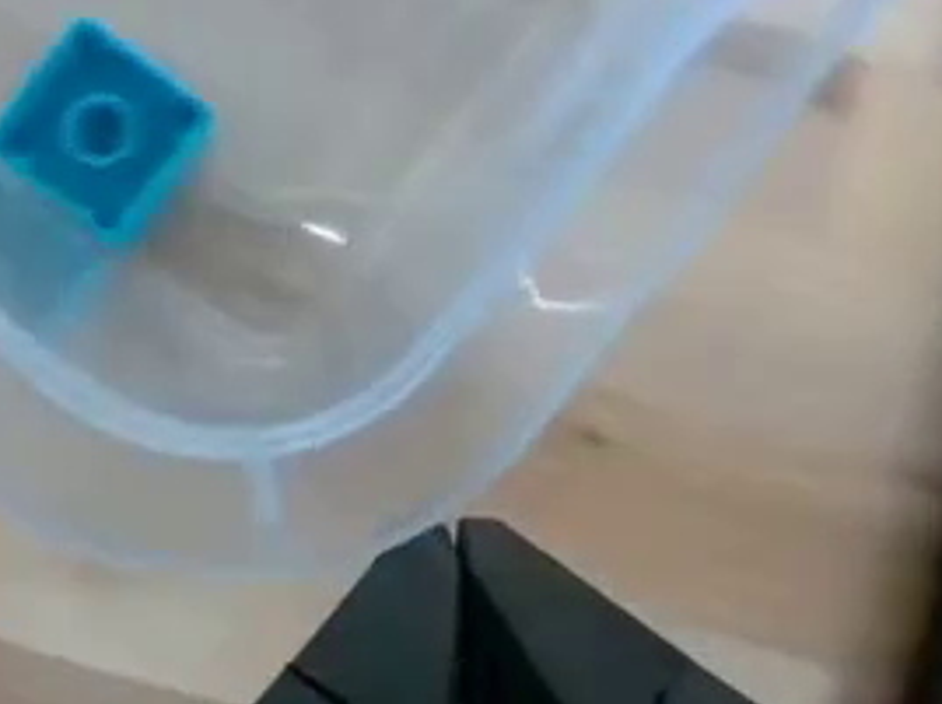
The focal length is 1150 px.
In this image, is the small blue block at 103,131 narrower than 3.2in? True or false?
True.
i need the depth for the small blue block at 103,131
221mm.
